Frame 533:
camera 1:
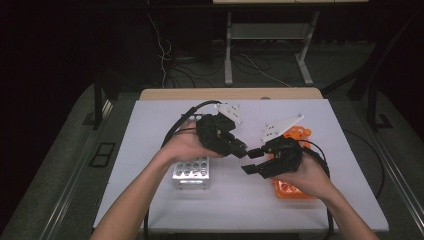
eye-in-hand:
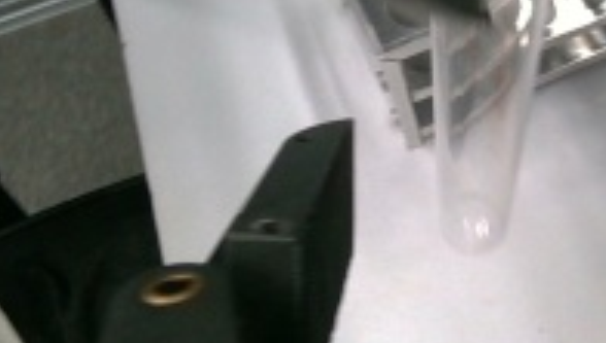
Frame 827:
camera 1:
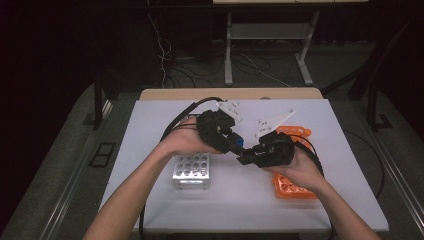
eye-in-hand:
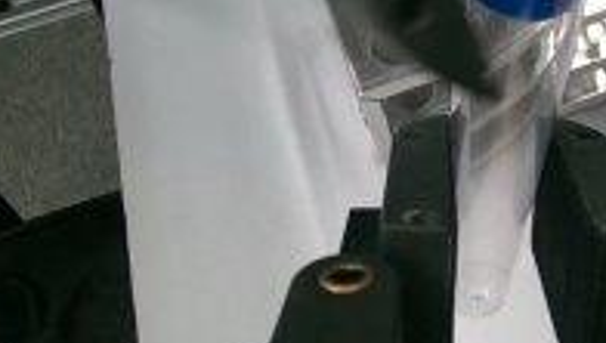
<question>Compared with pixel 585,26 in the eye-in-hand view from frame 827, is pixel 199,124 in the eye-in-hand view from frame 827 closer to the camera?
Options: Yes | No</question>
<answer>No</answer>
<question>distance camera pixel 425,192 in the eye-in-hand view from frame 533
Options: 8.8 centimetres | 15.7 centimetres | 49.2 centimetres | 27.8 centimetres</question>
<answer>27.8 centimetres</answer>
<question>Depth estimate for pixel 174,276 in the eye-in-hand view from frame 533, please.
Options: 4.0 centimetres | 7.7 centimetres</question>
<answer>7.7 centimetres</answer>
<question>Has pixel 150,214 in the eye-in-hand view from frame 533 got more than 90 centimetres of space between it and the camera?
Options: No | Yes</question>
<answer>No</answer>
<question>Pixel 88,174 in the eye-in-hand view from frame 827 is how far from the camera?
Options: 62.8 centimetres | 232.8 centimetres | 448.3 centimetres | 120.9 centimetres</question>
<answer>120.9 centimetres</answer>
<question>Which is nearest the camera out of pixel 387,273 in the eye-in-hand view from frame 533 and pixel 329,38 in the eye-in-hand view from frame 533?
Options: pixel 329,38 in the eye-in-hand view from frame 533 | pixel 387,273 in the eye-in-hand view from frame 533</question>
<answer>pixel 387,273 in the eye-in-hand view from frame 533</answer>
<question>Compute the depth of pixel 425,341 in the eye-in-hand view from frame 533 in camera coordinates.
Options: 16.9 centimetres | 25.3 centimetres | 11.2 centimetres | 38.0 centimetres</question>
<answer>25.3 centimetres</answer>
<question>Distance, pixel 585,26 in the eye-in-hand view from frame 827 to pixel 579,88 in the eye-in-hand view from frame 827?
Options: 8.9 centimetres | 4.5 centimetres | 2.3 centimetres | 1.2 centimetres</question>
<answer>4.5 centimetres</answer>
